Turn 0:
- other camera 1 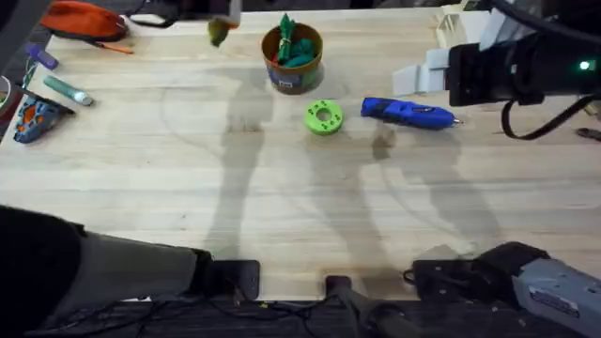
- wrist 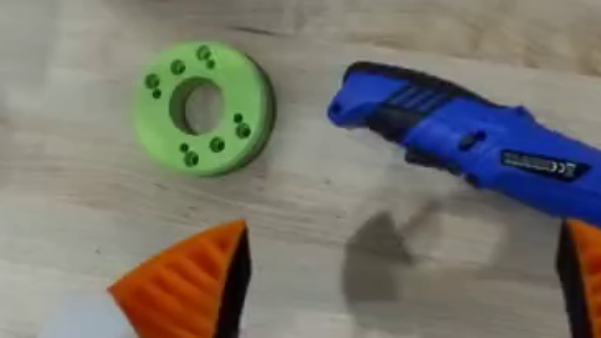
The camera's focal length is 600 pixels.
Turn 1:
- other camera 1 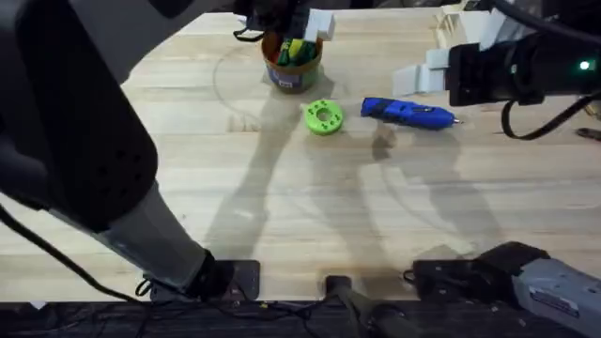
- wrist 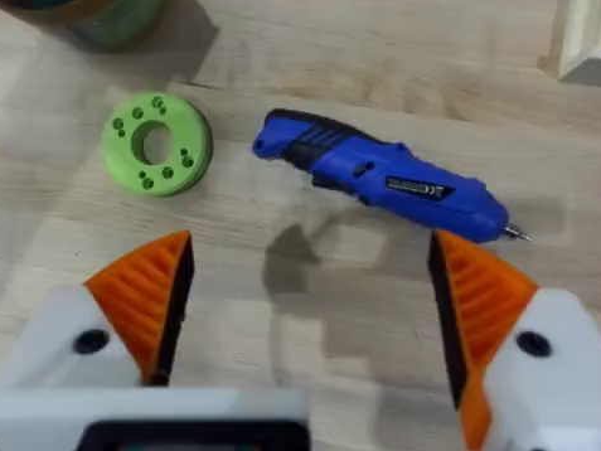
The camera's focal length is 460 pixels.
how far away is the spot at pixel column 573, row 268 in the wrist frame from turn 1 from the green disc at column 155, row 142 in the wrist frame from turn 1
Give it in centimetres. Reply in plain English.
Best guess: 36.4 cm.
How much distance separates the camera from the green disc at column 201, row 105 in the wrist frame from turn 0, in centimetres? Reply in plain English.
The green disc at column 201, row 105 in the wrist frame from turn 0 sits about 42.1 cm away.
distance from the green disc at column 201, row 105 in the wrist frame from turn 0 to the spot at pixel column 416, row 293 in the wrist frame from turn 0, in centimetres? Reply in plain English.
19.0 cm or so.
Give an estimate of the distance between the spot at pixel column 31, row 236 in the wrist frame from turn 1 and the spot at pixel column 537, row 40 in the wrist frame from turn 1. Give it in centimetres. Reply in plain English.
~46.8 cm
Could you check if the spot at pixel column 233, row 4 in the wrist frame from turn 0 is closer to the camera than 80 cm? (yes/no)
yes
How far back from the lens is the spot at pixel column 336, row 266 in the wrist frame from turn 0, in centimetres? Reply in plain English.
The spot at pixel column 336, row 266 in the wrist frame from turn 0 sits about 39.2 cm away.
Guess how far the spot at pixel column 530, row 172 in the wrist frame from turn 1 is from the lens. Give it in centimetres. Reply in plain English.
Looks like 37.6 cm.
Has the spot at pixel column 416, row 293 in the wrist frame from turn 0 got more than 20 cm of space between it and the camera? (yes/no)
yes
